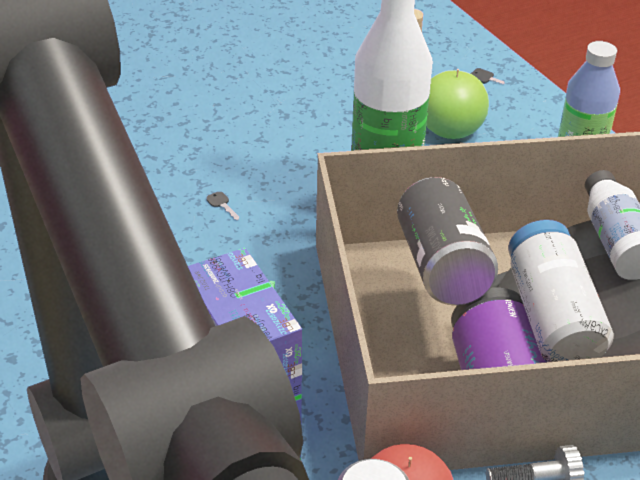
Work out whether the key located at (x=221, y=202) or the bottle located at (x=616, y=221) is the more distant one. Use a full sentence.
Looking at the key located at (x=221, y=202) and the bottle located at (x=616, y=221), the one further back is the key.

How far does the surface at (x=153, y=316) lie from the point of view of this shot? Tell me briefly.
The depth of the surface at (x=153, y=316) is 53.7 cm.

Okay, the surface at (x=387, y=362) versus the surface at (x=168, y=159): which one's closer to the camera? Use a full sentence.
Of the surface at (x=387, y=362) and the surface at (x=168, y=159), the one in front from the camera's view is the surface at (x=387, y=362).

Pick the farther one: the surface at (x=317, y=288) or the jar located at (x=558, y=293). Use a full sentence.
Looking at the surface at (x=317, y=288) and the jar located at (x=558, y=293), the one further back is the surface at (x=317, y=288).

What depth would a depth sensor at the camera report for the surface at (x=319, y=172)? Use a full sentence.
Along the camera's viewing axis, the surface at (x=319, y=172) is 105.6 cm out.

